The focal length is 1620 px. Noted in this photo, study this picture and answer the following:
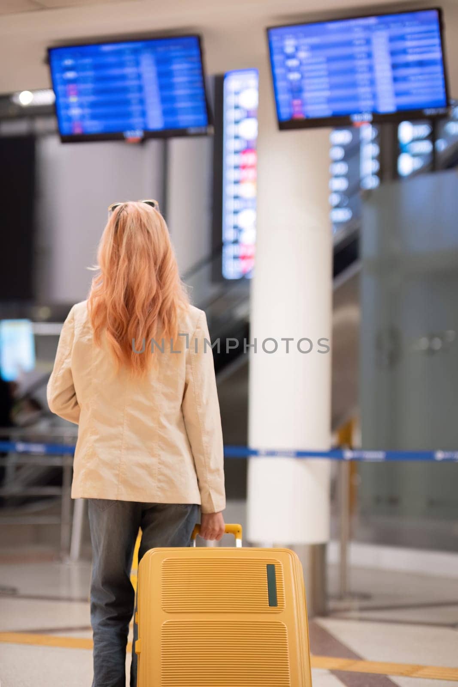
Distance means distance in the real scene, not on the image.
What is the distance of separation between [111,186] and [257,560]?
23710 millimetres

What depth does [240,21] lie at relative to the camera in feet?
30.9

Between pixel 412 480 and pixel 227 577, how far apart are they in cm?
1248

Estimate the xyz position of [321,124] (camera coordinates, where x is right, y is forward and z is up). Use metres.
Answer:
(0.55, 9.61, 1.30)

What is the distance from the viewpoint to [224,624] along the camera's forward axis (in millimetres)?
4996

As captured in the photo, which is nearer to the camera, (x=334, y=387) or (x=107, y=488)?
(x=107, y=488)

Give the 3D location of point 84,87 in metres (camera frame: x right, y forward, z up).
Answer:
(-0.91, 10.26, 1.62)

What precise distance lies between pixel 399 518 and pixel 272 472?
709 cm

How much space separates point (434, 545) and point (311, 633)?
6.60 metres

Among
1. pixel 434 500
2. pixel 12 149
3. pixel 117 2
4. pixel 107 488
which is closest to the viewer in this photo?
pixel 107 488

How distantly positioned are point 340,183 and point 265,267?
15.3 m

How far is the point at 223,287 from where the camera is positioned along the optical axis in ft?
87.1

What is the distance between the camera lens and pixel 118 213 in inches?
221

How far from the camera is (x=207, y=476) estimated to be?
217 inches

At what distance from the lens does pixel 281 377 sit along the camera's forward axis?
10.7 m

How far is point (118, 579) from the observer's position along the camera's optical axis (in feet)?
17.8

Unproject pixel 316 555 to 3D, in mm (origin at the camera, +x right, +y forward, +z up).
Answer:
(571, 10641, -1389)

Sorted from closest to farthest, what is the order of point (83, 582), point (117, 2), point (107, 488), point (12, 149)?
point (107, 488), point (117, 2), point (83, 582), point (12, 149)

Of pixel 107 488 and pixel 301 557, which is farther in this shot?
pixel 301 557

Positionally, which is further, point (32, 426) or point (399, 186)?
point (32, 426)

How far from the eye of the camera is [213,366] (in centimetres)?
576

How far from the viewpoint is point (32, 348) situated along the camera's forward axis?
30.2 m

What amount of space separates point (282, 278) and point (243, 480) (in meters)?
9.95
